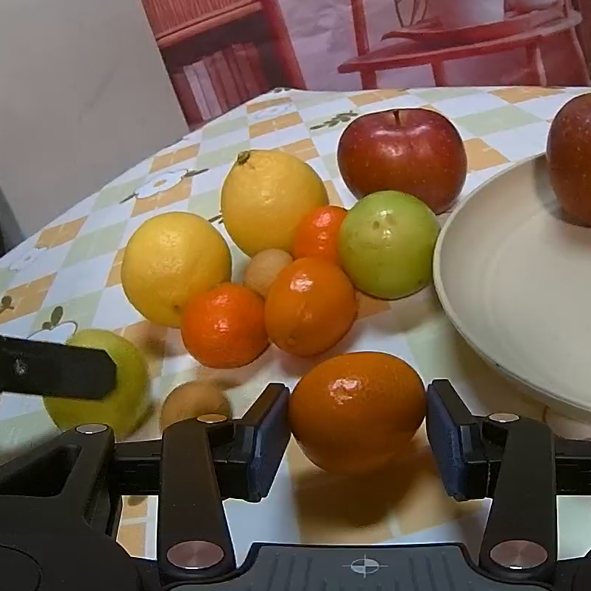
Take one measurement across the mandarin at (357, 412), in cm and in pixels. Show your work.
Physical size ≈ 3.2 cm
Opposite edges: (351, 352), (363, 472)
Apparent size = √((363 − 351)² + (472 − 352)²) = 121 px
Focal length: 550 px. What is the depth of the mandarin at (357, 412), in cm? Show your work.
Depth = focal length × physical size ÷ apparent size = 550 × 3.2 ÷ 121 = 14.5 cm
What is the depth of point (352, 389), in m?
0.135
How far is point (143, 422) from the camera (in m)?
0.212
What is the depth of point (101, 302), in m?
0.317
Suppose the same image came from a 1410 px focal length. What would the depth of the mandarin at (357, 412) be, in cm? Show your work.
Depth = focal length × physical size ÷ apparent size = 1410 × 3.2 ÷ 121 = 37.3 cm
